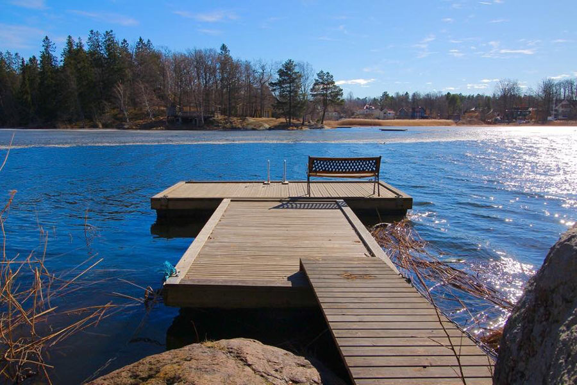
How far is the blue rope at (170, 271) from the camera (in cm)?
575.2
